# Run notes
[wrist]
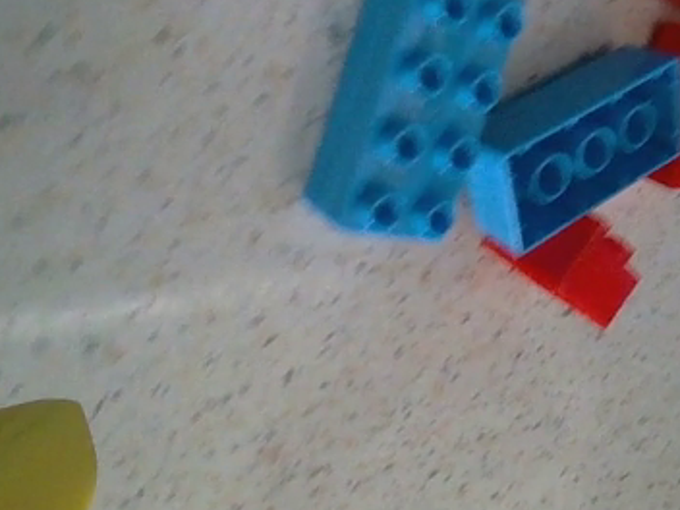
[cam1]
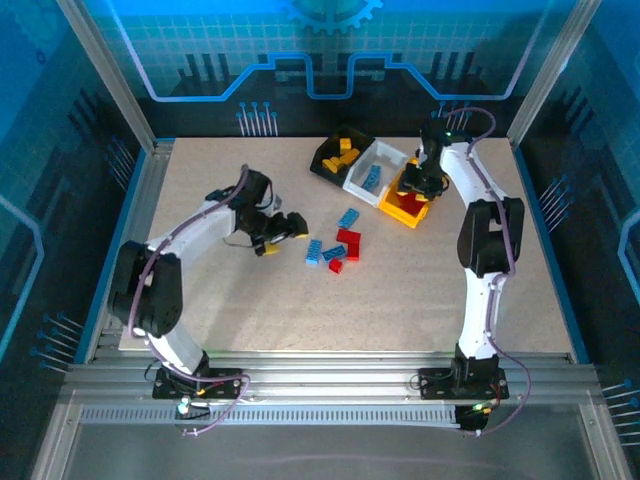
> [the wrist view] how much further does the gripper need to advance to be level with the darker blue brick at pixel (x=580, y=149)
approximately 0.113 m
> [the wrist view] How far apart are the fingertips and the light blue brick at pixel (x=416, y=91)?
approximately 0.086 m
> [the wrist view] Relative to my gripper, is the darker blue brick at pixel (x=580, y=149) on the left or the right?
right
